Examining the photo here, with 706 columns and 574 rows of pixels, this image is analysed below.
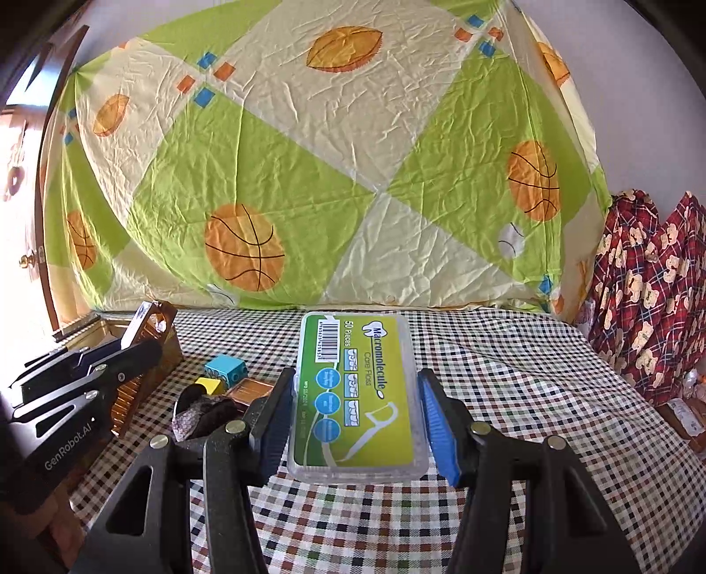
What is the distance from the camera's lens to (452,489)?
0.509 feet

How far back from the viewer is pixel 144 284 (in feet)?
1.545

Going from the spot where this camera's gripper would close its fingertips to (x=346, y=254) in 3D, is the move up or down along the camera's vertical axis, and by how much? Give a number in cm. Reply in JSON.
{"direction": "up", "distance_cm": 11.7}

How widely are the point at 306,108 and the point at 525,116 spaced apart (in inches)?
16.17

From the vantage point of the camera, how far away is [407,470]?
80 millimetres

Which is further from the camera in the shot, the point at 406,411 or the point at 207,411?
the point at 207,411

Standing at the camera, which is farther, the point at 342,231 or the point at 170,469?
the point at 342,231

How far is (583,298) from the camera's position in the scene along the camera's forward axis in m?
0.477

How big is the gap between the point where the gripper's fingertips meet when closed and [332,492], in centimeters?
10.4

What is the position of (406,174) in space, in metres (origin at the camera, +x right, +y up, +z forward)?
(0.081, 0.211, 0.399)

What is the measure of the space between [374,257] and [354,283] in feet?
0.184

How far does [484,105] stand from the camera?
352 millimetres

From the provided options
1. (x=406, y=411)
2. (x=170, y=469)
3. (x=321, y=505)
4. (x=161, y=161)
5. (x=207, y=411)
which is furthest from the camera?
(x=161, y=161)

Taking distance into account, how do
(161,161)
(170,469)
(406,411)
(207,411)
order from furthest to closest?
1. (161,161)
2. (207,411)
3. (406,411)
4. (170,469)

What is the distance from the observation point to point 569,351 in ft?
1.037

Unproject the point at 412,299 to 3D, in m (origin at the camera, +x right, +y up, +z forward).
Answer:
(0.099, 0.009, 0.469)

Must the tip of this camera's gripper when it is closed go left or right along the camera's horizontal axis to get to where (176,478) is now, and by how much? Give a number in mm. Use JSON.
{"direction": "left", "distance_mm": 53}

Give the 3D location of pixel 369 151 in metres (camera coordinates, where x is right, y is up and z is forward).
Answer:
(0.022, 0.246, 0.388)

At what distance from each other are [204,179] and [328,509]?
0.502 meters

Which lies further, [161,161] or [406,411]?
[161,161]

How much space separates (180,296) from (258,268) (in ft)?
0.718

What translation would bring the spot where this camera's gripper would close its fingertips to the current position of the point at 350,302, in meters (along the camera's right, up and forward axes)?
(-0.011, 0.040, 0.349)

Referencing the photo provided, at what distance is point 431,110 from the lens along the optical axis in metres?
0.361

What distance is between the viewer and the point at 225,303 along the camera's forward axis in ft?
1.621

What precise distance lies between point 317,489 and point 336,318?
13.4cm

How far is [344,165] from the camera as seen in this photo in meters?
0.395

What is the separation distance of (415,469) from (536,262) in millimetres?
499
